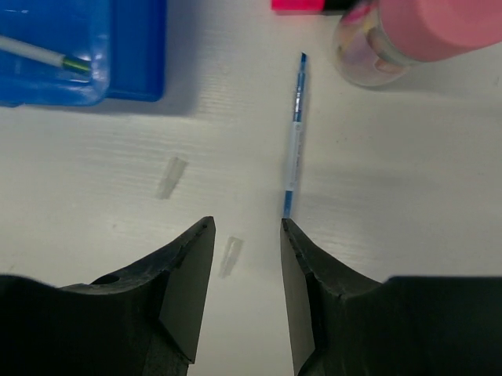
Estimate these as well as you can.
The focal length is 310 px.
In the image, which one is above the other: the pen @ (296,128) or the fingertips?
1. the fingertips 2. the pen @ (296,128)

2. the pen @ (296,128)

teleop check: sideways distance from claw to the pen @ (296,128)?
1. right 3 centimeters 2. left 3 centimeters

1. right 3 centimeters

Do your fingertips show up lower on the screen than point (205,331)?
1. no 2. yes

1. no

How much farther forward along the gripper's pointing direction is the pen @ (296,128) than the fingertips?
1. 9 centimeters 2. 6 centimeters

1. 9 centimeters

